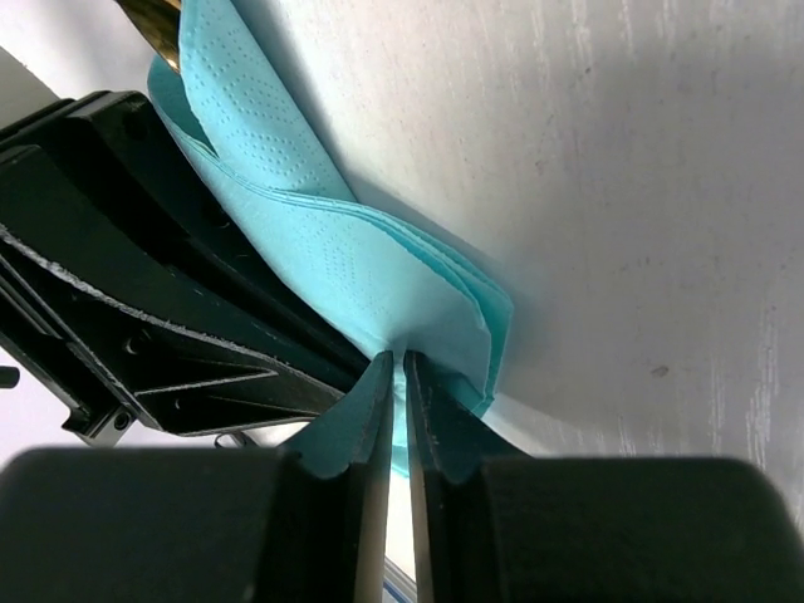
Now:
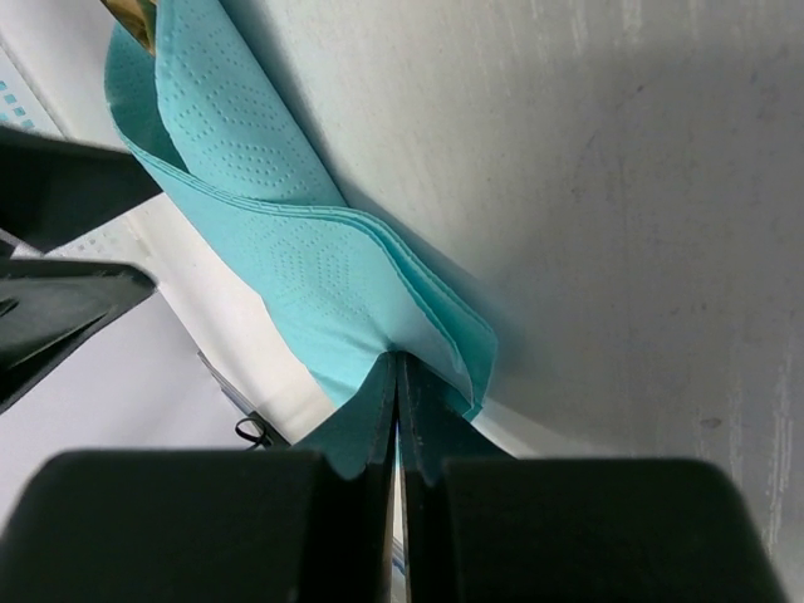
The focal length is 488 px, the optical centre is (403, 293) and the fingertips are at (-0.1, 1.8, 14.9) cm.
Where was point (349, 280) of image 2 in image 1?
[355, 274]
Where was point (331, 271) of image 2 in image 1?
[337, 264]
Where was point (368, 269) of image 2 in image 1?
[372, 261]
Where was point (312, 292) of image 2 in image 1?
[321, 282]
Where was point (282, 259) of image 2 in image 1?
[293, 246]
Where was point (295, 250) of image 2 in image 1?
[304, 239]
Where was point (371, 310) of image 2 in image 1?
[378, 305]
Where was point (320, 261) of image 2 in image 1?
[327, 253]
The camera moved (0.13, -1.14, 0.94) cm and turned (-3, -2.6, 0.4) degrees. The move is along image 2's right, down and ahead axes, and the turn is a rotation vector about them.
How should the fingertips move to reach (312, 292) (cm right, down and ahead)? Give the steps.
Match in image 1: (321, 282)
Lens distortion: small
Without the rotation = (321, 282) rotated by (3, 2.6, -0.4) degrees = (343, 257)
Parallax in y = 257 - 292 = -35 px
Pixels from centre = 257 - 293 = -36 px
Depth = (focal length × move down - pixels from centre × move ahead) / parallax = (488 × (-1.14) - (-36) × 0.94) / (-35) = (-556.32 - (-33.84)) / (-35) = -522.48 / (-35) = 14.9 cm
Right of the camera = (x - centre x) × depth / focal length = (312 - 403) × 14.9 / 488 = -2.8 cm
Down from the camera = (y - centre y) × depth / focal length = (292 - 293) × 14.9 / 488 = 0.0 cm
From the fingertips = (right, down, depth) - fingertips = (-2.8, 0.0, 14.9) - (-0.1, 1.8, 14.9) = (-2.7, -1.8, 0.0) cm
Between the fingers? maybe
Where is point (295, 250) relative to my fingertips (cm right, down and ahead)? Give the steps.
Match in image 1: (304, 239)
Lens distortion: small
Without the rotation = (304, 239) rotated by (3, 2.6, -0.4) degrees = (326, 214)
Parallax in y = 214 - 250 = -36 px
Pixels from centre = 214 - 293 = -79 px
Depth = (focal length × move down - pixels from centre × move ahead) / parallax = (488 × (-1.14) - (-79) × 0.94) / (-36) = (-556.32 - (-74.26)) / (-36) = -482.06 / (-36) = 13.4 cm
Right of the camera = (x - centre x) × depth / focal length = (295 - 403) × 13.4 / 488 = -3.0 cm
Down from the camera = (y - centre y) × depth / focal length = (250 - 293) × 13.4 / 488 = -1.2 cm
From the fingertips = (right, down, depth) - fingertips = (-3.0, -1.2, 13.4) - (-0.1, 1.8, 14.9) = (-2.9, -3.0, -1.5) cm
Between the fingers? no
